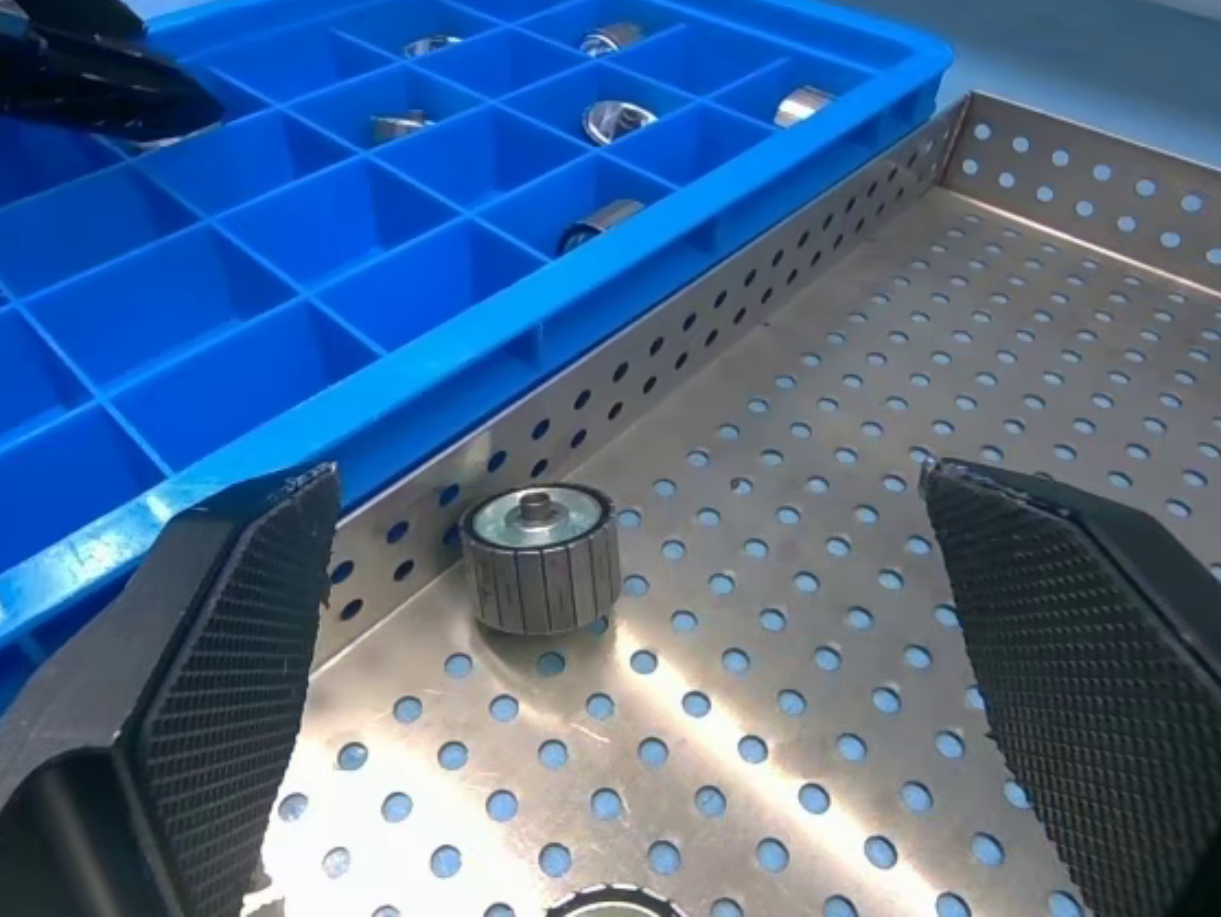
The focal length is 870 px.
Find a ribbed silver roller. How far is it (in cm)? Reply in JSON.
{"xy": [537, 543], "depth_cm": 19.6}
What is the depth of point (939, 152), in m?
0.353
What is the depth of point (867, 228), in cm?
33.7
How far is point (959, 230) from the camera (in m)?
0.350
